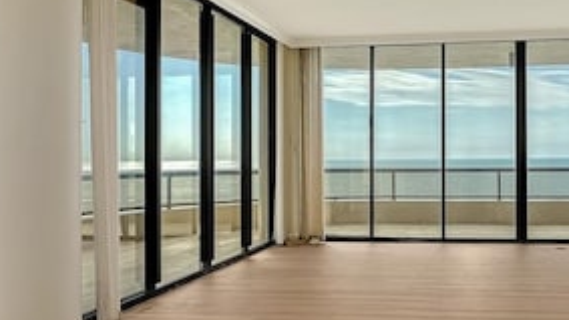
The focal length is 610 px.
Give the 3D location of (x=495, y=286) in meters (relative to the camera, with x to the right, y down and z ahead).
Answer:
(1.92, 1.15, 5.33)

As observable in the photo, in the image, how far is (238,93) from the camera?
746 cm

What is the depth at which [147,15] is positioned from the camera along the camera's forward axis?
5.42 m

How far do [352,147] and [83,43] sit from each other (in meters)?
5.07

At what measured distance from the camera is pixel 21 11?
3932 millimetres

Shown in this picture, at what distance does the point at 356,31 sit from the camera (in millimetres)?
8060

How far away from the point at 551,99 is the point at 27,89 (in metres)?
6.84

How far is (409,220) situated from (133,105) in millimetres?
6198

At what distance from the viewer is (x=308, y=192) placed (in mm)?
8745

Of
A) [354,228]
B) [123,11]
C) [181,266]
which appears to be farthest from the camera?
[354,228]

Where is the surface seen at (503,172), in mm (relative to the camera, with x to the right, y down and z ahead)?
(3624, 200, 9662)

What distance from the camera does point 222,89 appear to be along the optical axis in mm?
6855

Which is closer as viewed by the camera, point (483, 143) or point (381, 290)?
point (381, 290)

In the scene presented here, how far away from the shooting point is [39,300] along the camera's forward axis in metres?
3.97

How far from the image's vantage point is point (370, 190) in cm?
882

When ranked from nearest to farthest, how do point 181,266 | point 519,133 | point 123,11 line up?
point 123,11, point 181,266, point 519,133

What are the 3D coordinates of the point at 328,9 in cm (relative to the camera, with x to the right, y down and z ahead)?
(53, -169, 690)

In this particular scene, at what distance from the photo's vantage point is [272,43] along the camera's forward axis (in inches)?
335

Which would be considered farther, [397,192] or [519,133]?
[397,192]

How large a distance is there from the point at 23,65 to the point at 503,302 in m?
3.76

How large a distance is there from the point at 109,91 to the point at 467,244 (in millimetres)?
5231

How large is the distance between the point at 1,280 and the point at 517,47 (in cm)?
668

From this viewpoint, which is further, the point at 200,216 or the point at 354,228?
the point at 354,228
